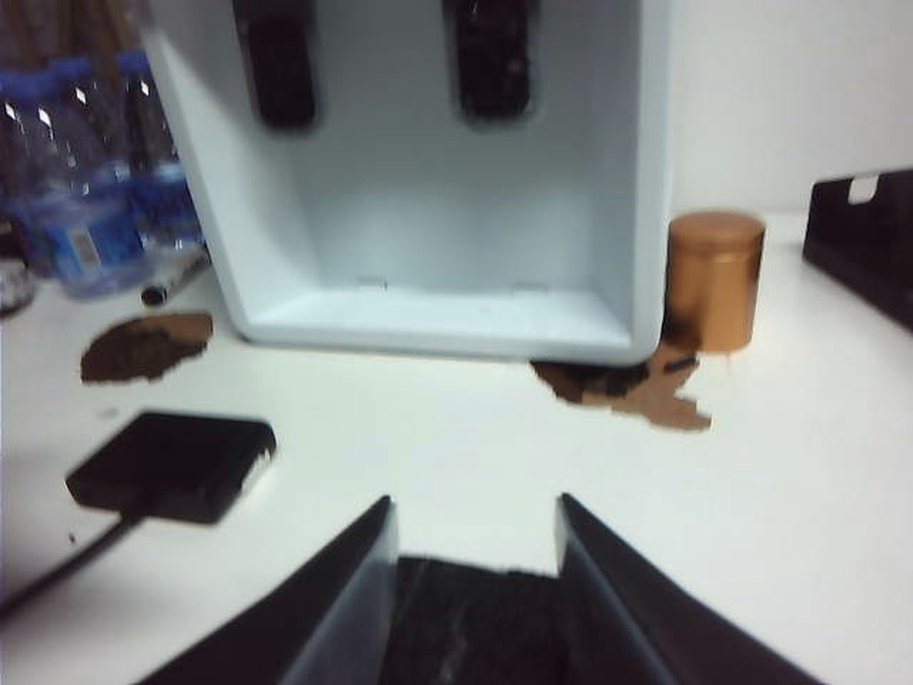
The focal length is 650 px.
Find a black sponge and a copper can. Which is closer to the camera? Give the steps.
Black sponge: at (478, 621), depth ≈ 18.2 cm
Copper can: at (712, 280), depth ≈ 32.8 cm
Compare the depths: 18.2 < 32.8
Closer: black sponge
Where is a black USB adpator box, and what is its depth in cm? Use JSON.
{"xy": [170, 464], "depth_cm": 27.3}
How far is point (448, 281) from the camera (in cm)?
39.9
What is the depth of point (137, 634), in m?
0.226
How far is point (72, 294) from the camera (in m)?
0.497
